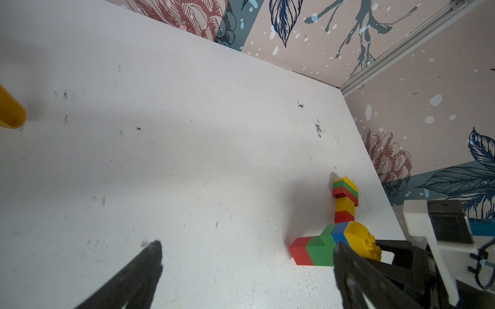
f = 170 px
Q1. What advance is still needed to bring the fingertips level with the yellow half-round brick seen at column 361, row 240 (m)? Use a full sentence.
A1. Looking down the gripper's axis, the fingertips are behind the yellow half-round brick seen at column 361, row 240 by 0.097m.

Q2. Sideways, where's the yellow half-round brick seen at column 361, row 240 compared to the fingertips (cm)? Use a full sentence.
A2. To be in line with the yellow half-round brick seen at column 361, row 240, the fingertips should slide 15.7cm right.

